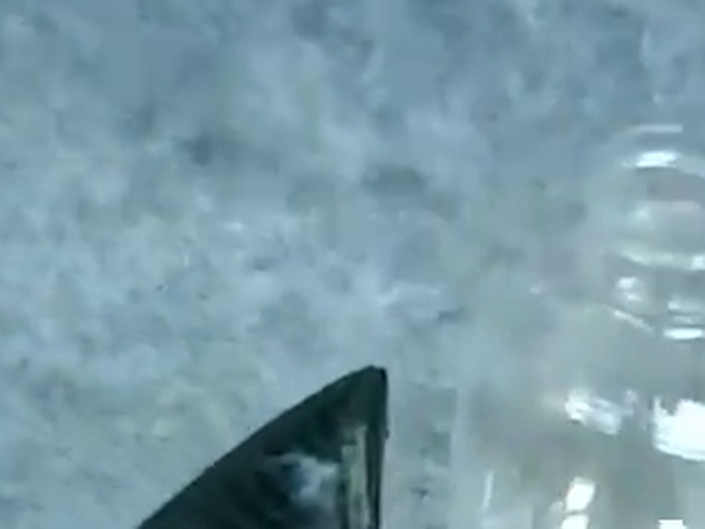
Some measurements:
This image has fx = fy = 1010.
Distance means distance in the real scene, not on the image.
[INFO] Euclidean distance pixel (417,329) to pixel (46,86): 0.058 meters
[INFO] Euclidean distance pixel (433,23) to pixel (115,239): 0.057 meters
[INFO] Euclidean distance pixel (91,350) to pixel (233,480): 0.064 meters
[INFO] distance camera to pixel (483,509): 0.151 meters
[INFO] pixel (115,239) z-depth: 0.147 meters
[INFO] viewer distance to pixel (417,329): 0.143 meters
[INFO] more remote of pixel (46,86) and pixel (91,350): pixel (91,350)
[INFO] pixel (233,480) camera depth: 0.103 meters
